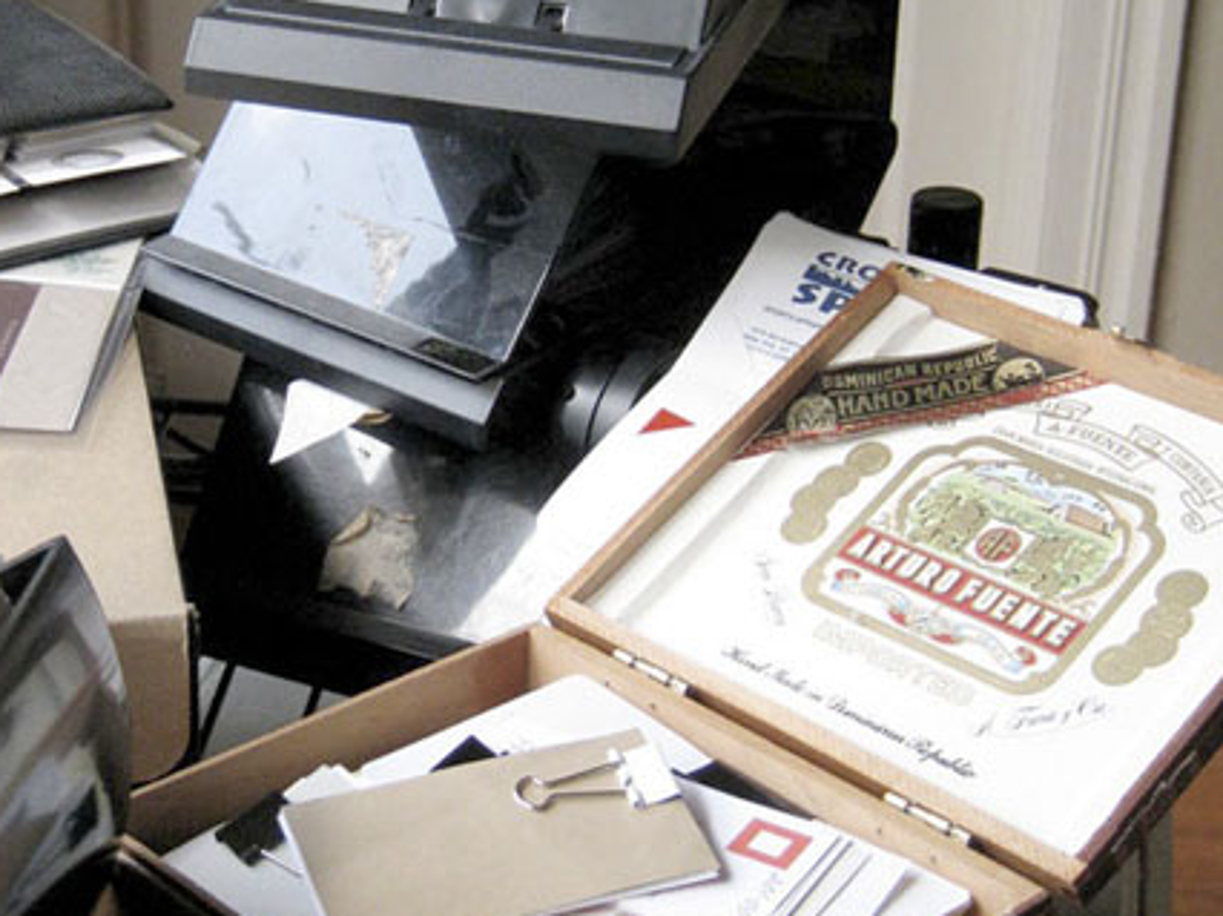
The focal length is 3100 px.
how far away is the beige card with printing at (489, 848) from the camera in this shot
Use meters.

0.73 m

